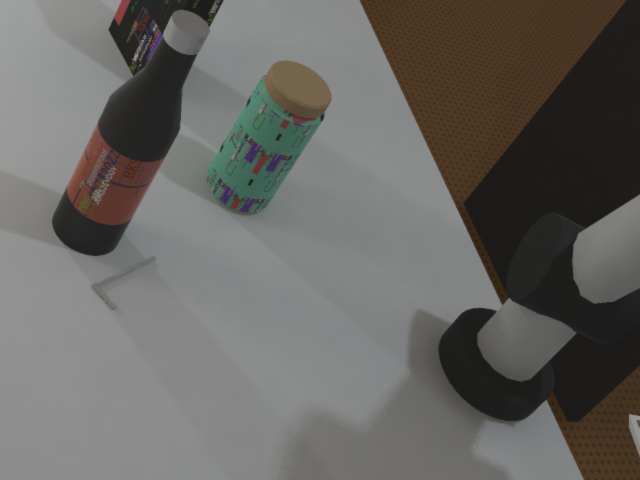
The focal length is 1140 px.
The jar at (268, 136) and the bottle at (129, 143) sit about 178 millimeters from each other.
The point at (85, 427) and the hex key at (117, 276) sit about 155 millimeters from each other.
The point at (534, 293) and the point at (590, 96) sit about 1732 millimeters from each other.
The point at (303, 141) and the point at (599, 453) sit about 1736 millimeters from each other.
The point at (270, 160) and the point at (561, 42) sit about 3081 millimeters from each other.
